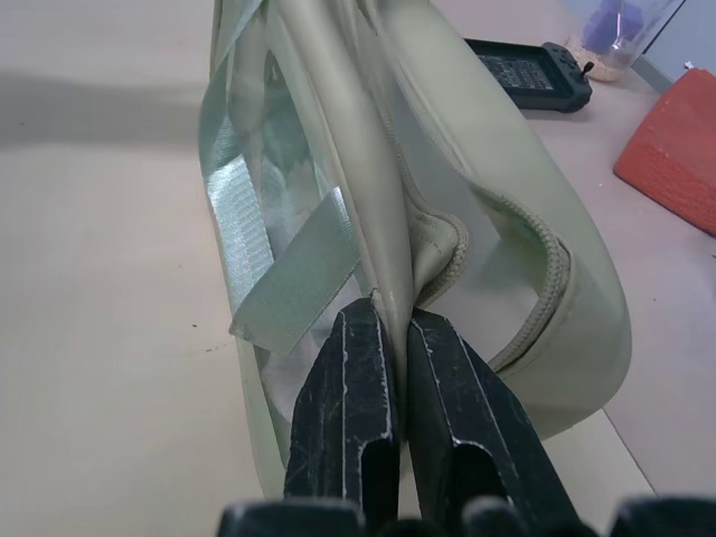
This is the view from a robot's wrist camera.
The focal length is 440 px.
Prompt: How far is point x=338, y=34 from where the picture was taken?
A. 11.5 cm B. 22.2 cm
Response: A

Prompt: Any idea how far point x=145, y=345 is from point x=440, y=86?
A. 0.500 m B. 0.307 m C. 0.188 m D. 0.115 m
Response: C

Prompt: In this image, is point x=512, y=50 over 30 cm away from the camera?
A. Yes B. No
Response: A

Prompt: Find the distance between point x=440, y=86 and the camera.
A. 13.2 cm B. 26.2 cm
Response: A

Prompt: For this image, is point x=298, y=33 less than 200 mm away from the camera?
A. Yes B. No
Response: A

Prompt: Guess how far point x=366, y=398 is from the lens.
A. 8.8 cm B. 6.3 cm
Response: B

